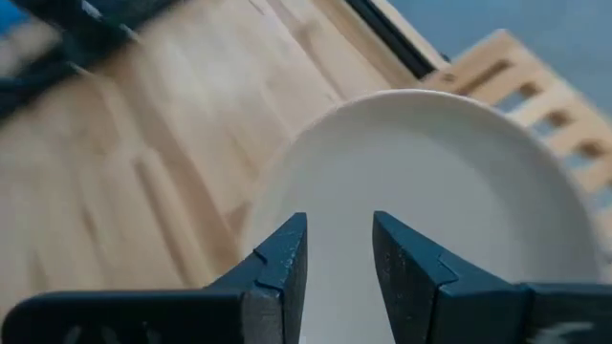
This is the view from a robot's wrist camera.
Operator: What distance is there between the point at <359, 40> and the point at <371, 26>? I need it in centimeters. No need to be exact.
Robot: Going straight from the point at <359, 40> to the point at <371, 26> covers 3 centimeters.
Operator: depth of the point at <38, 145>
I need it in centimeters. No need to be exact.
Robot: From the lens, the point at <38, 145> is about 51 centimeters away.
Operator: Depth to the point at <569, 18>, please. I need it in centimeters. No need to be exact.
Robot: The distance from the camera to the point at <569, 18> is 120 centimeters.
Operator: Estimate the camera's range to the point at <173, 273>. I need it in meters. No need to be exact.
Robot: The point at <173, 273> lies at roughly 0.41 meters from the camera.
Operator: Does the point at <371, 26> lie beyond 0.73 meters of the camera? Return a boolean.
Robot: false
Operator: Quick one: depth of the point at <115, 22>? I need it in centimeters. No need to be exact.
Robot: The distance from the camera to the point at <115, 22> is 51 centimeters.
